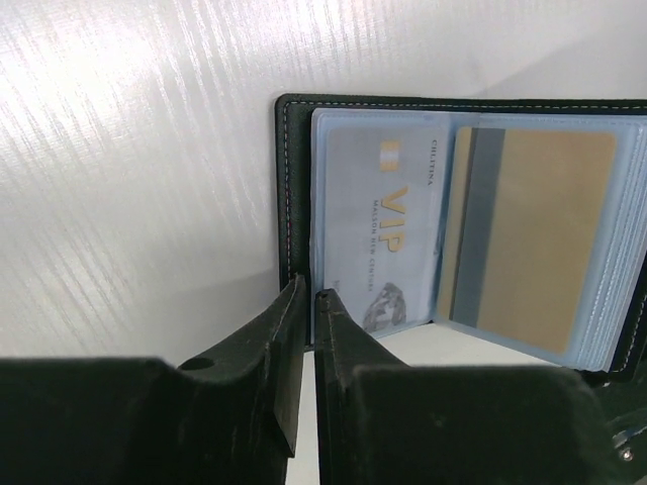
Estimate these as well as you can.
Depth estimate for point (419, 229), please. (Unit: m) 0.165 m
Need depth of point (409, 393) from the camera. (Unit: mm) 32 mm
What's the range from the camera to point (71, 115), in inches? 4.8 in
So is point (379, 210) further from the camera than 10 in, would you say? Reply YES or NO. NO
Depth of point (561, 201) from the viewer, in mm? 140 mm
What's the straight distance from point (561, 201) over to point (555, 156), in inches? 0.6 in
